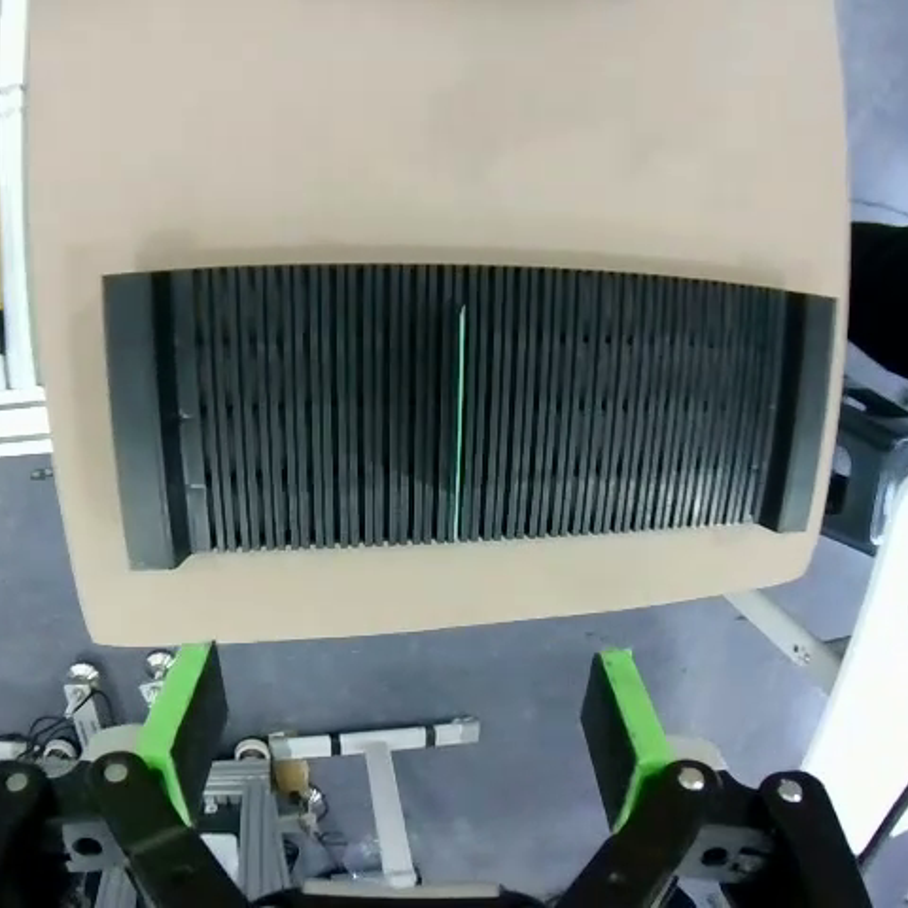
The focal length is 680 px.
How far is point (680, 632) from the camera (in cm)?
162.9
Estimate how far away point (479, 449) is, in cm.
43.0
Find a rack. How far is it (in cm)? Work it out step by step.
Location: (261, 407)
Opposite edges: (464, 266), (482, 539)
Size in pixels = sqrt((482 - 464)**2 + (539 - 266)**2) = 274 px
Actual size ~ 17.7 cm
Depth = focal length * actual size / size in pixels = 680 * 17.7 / 274 = 43.9 cm
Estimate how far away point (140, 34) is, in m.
0.34
